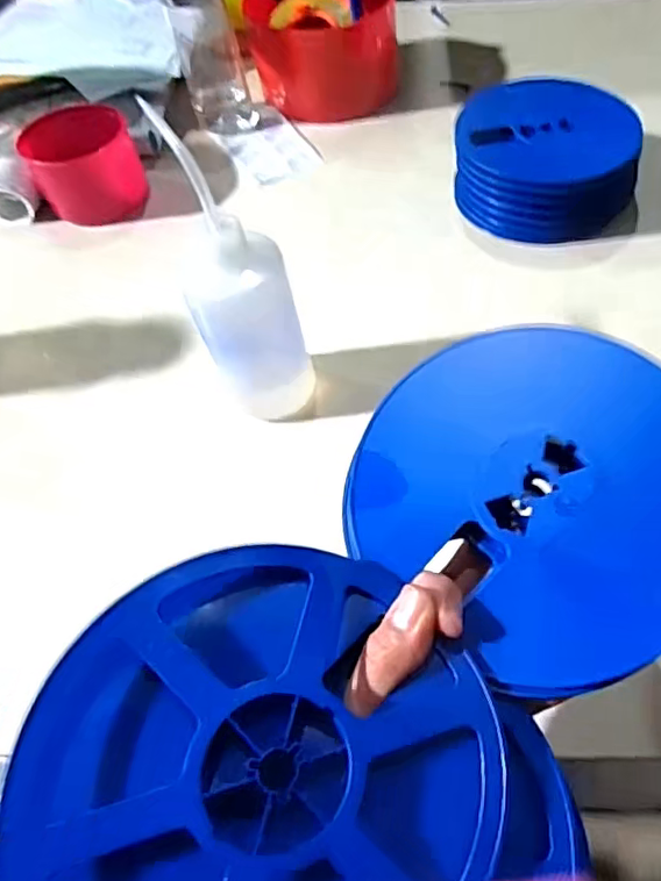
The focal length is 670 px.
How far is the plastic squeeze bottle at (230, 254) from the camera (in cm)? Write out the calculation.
Opposite edges: (161, 114), (244, 410)
Real span ≈ 21.7 cm
Span in pixels = √((244 − 161)² + (410 − 114)²) = 307 px
Depth = focal length × real span ÷ span in pixels = 670 × 21.7 ÷ 307 = 47.4 cm
